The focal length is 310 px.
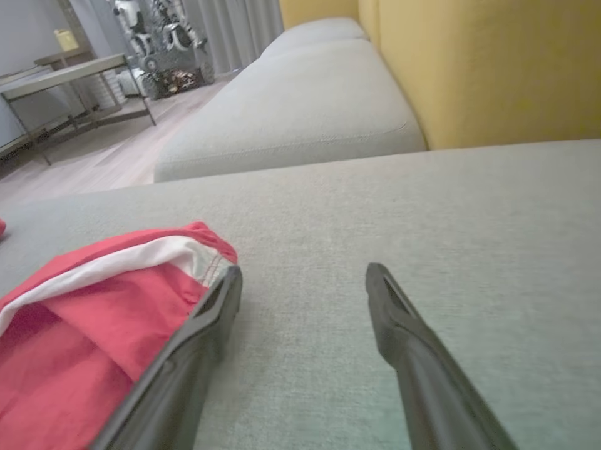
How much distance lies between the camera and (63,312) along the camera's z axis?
0.16 metres

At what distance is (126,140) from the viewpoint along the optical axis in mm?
2066

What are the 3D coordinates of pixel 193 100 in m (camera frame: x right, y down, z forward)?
(-0.916, -1.062, 2.706)

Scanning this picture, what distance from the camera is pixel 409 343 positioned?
76 millimetres

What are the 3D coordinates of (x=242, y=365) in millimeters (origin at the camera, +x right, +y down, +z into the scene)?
(-36, 87, 182)

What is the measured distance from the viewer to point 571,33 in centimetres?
39.5

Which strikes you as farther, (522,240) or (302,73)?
(302,73)

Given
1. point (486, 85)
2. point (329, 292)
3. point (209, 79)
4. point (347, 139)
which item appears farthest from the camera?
point (209, 79)

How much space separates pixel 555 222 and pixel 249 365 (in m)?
0.25

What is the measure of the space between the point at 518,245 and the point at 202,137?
1.969 ft

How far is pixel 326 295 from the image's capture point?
21.2cm

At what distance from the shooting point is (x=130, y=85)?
320.8 cm

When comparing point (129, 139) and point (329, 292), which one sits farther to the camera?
point (129, 139)

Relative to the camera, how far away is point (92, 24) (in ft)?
10.42

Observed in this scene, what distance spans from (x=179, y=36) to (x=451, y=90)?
325.6 cm

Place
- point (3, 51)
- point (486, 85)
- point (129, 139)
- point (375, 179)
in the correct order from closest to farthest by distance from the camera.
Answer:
point (375, 179)
point (486, 85)
point (129, 139)
point (3, 51)

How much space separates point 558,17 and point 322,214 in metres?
0.41

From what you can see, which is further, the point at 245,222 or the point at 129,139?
the point at 129,139

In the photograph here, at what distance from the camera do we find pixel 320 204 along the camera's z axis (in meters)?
0.31

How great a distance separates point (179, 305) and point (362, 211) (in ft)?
0.59

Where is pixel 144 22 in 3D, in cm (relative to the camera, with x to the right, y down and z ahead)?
(-155.1, -201.7, 315.3)

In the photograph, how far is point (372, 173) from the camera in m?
0.35

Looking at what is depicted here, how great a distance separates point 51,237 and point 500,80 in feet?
2.06
